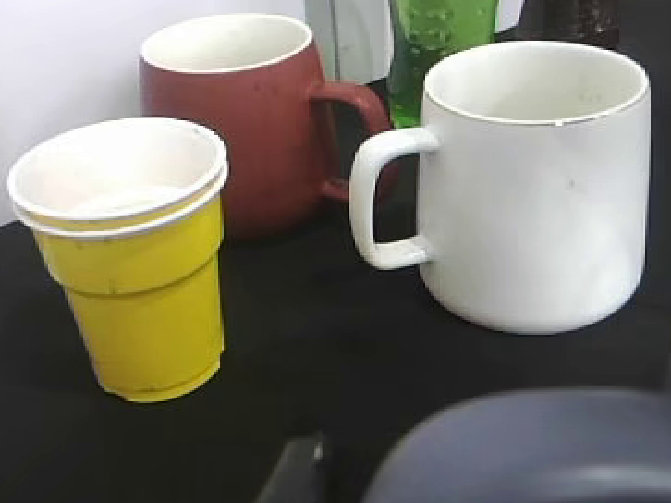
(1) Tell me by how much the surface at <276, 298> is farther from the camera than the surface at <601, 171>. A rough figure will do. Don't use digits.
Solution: Fifty-three millimetres.
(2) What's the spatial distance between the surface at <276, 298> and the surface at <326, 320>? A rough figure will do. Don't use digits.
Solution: Twenty-seven millimetres.
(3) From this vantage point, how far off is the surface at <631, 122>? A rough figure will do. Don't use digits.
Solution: Three hundred fourteen millimetres.
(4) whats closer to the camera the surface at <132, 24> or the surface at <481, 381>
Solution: The surface at <481, 381>.
